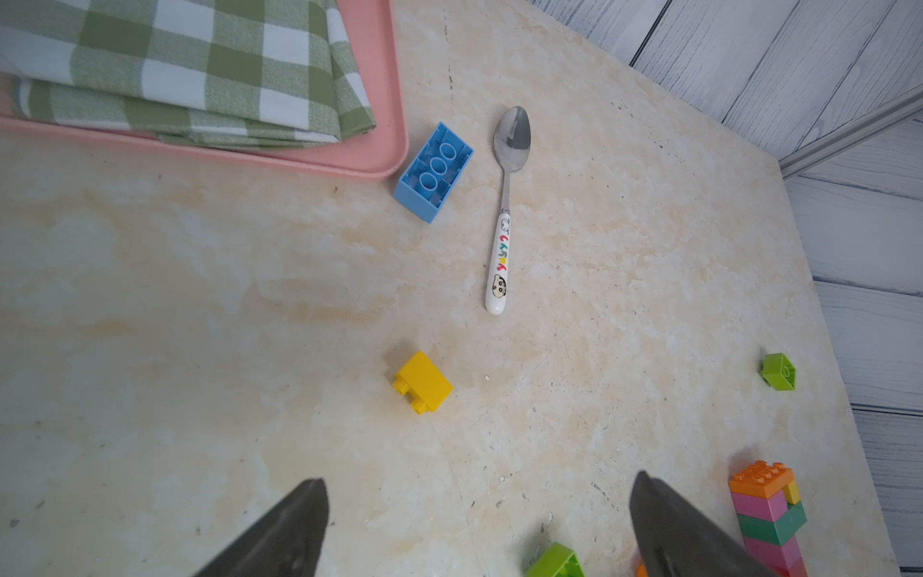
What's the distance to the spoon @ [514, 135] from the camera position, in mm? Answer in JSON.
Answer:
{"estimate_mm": 286}
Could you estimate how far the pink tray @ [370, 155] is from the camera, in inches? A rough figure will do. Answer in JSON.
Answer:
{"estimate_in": 9}
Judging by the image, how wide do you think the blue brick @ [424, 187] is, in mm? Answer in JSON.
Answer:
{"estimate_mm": 33}
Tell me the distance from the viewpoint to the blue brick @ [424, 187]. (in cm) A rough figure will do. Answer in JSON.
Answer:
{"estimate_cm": 22}
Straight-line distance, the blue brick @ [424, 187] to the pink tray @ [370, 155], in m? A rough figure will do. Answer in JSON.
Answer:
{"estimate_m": 0.05}
